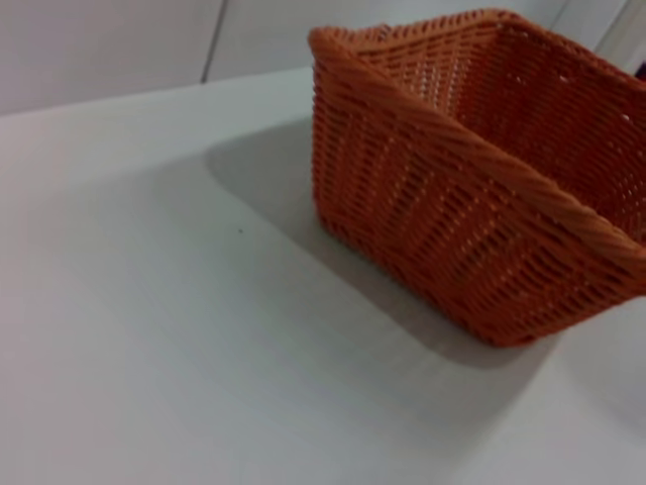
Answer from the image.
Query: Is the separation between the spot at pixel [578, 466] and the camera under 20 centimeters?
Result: no
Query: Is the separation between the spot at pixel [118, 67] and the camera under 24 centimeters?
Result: no
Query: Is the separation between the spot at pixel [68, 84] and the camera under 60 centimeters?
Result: yes
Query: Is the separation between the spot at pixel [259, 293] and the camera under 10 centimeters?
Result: no
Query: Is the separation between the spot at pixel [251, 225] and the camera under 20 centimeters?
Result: no
